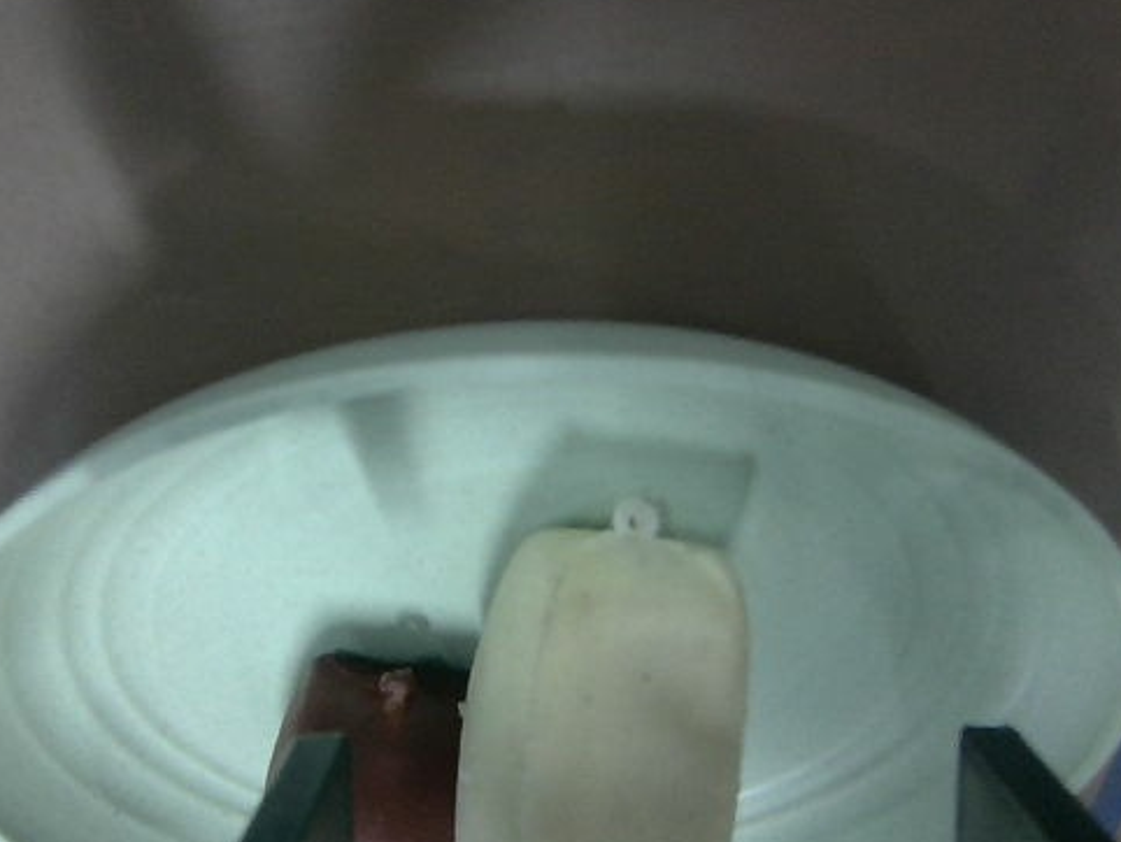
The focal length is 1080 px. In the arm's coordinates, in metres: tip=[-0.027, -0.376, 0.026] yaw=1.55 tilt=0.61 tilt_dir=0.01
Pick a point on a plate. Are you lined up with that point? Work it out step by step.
Plate: at (110, 652)
Spot straight below the gripper: (648, 765)
Error right in the image ≈ -0.091 m
Error up in the image ≈ -0.009 m, after correcting for the viewing angle (in raw pixels, the point is above the landing spot)
Image right, in the arm's axes = (cos(yaw), sin(yaw)) = (cos(1.55), sin(1.55)) = (0.021, 1.000)
Image up, in the arm's axes = (-sin(yaw), cos(yaw)) = (-1.000, 0.021)
Move = error right × image right + error up × image up = -0.091 × (0.021, 1.000) + (-0.009) × (-1.000, 0.021) = (0.007, -0.091) m
Target = tip + move = (-0.027, -0.376) + (0.007, -0.091) = (-0.020, -0.467) m
Length of the move = √(0.007² + (-0.091)²) = 0.091 m
Lined up (within 0.02 m)? 0.091 ≥ 0.02, so no
